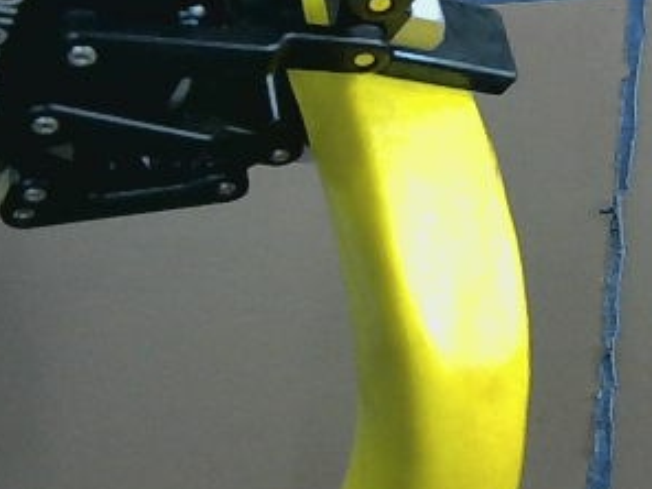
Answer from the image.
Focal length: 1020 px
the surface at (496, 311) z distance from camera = 24.9 cm
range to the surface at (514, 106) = 46.8 cm
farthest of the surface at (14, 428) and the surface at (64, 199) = the surface at (14, 428)
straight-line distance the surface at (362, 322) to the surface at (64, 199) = 7.8 cm
